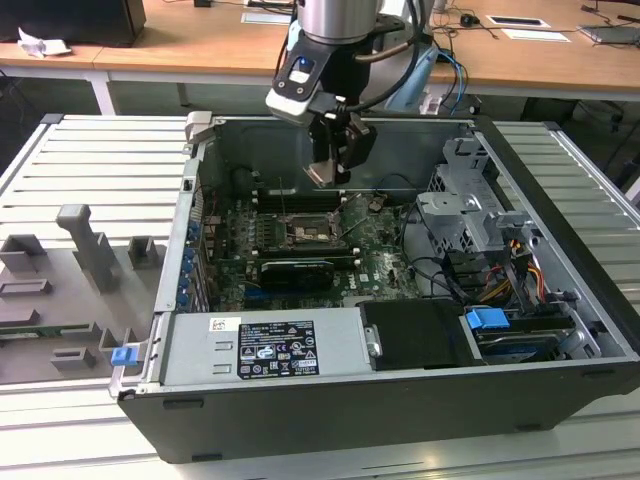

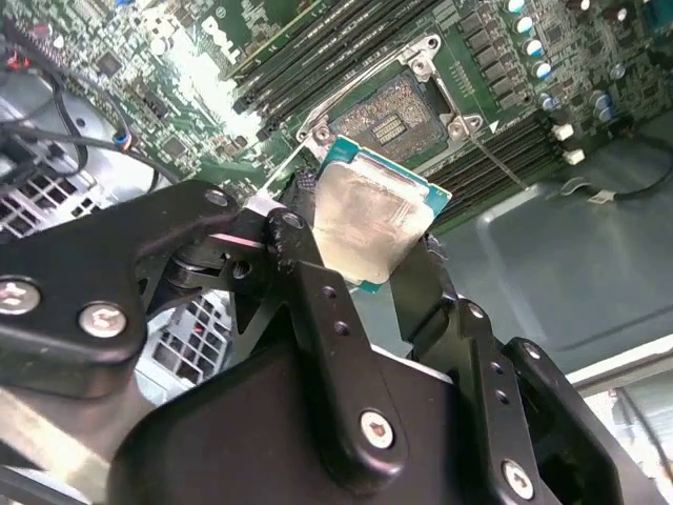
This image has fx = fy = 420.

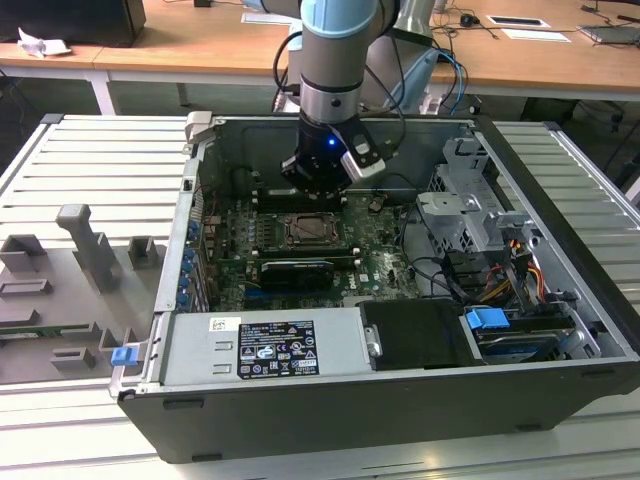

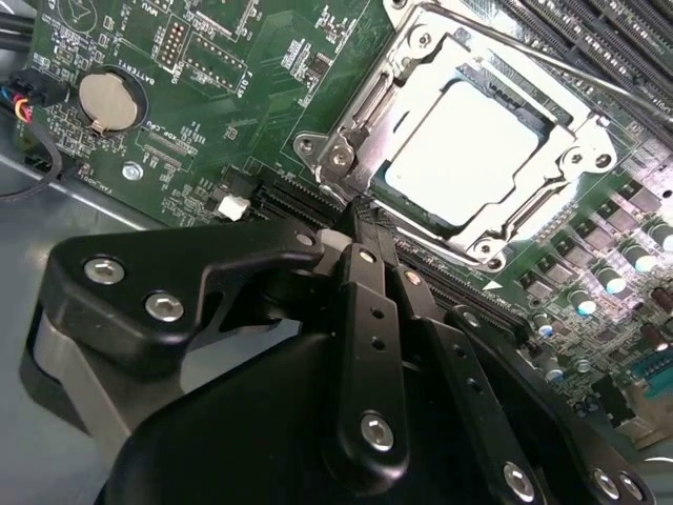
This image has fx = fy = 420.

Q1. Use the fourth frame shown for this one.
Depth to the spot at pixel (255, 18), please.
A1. 13.2 cm.

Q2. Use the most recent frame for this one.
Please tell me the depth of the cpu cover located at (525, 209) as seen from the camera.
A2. 16.0 cm.

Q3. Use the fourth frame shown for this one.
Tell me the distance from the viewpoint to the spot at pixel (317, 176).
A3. 15.6 cm.

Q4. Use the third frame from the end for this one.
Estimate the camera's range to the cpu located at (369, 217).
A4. 14.5 cm.

